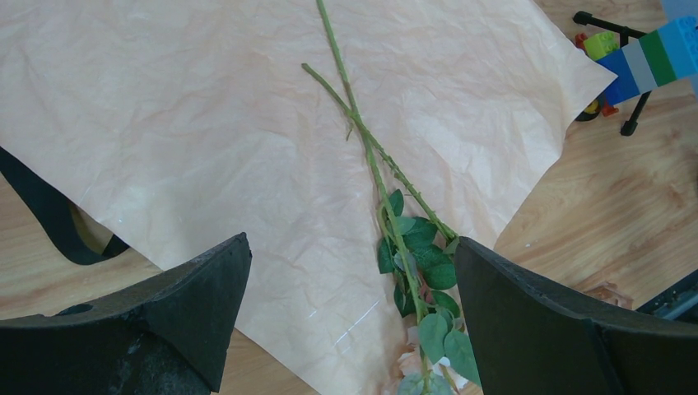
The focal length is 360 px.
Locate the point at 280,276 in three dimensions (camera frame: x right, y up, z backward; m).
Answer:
(-0.066, -0.066, -0.312)

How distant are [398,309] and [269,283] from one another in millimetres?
128

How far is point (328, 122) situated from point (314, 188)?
6.9cm

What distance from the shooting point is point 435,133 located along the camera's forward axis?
39.2cm

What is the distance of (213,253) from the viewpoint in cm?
11.6

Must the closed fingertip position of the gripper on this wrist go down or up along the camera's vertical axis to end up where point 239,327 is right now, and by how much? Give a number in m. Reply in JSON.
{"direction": "down", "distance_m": 0.088}

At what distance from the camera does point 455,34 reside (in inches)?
16.97

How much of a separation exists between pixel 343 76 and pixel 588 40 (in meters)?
0.354

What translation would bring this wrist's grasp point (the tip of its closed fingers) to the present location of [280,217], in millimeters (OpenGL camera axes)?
(-66, 2, -169)

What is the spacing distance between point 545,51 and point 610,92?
10.4 cm

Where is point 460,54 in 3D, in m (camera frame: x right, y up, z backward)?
(0.126, 0.176, -0.426)

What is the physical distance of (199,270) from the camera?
0.101 m

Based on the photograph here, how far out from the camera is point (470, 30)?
440 millimetres

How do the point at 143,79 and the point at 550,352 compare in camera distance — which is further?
the point at 143,79

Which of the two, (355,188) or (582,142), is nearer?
(355,188)

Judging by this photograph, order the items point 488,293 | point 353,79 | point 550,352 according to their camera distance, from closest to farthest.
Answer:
1. point 550,352
2. point 488,293
3. point 353,79

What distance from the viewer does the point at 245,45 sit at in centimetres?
33.3

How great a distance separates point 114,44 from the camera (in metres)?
0.289

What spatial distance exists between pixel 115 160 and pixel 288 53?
182mm

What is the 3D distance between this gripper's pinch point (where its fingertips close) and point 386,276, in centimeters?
20.9

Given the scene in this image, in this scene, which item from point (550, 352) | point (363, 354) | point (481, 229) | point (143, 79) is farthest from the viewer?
point (481, 229)

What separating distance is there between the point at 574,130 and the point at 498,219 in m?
0.195

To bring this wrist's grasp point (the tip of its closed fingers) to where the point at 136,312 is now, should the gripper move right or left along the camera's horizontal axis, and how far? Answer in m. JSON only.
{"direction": "left", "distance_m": 0.043}

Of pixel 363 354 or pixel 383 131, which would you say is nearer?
pixel 363 354

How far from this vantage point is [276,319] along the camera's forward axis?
1.000ft

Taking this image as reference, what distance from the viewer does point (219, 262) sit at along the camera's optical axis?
11.4cm

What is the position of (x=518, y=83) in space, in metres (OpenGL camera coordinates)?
(0.206, 0.148, -0.445)
